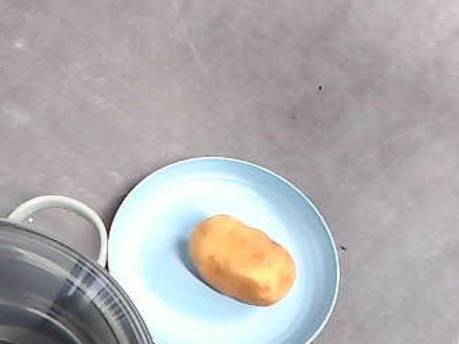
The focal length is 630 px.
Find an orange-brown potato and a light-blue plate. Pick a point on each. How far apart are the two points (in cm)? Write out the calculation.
Orange-brown potato: pixel (233, 254), depth ≈ 50.3 cm
Light-blue plate: pixel (201, 326), depth ≈ 52.6 cm
Offset in the image plane ≈ 6.5 cm
Depth offset = 52.6 − 50.3 = 2.3 cm
Distance = √(offset in the image plane² + depth offset²) = √(6.5² + 2.3²) = 6.9 cm
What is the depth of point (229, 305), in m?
0.537
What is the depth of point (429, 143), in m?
0.644
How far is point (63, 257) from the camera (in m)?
0.398
